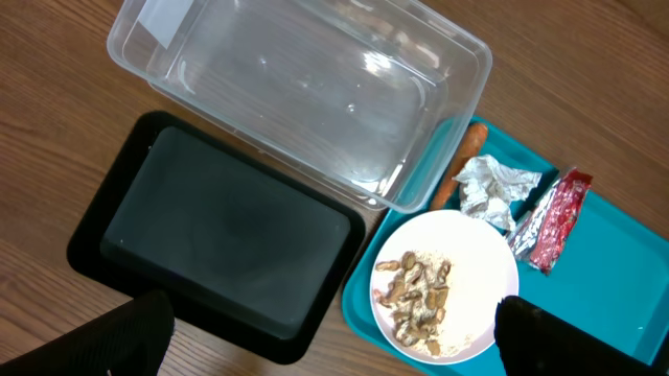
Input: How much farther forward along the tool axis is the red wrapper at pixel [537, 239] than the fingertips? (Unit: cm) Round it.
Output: 27
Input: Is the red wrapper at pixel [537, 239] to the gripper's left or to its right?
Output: right
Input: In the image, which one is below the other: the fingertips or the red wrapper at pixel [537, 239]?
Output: the fingertips
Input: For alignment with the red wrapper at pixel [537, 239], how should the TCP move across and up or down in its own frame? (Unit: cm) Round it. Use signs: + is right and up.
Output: [24, -16]
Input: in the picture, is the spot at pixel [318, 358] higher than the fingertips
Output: no
